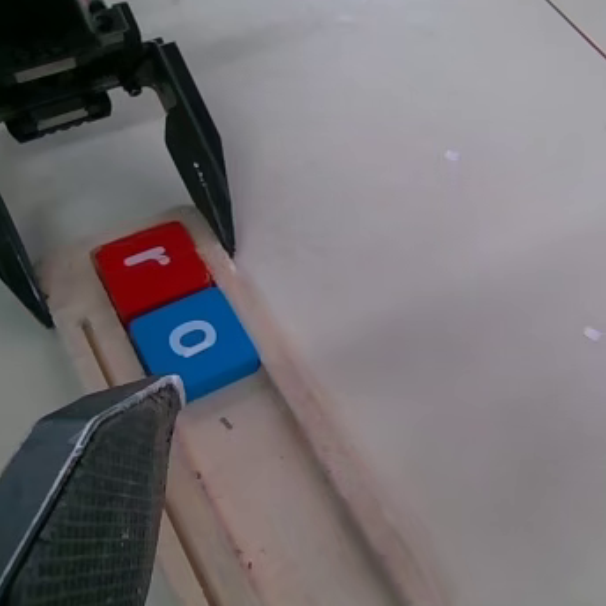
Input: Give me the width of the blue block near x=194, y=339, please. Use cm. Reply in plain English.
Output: Something like 3.2 cm.
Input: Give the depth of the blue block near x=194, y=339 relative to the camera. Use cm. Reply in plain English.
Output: I'd estimate 21.9 cm.
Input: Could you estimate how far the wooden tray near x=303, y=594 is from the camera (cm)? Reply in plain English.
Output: Somewhere near 18.7 cm.
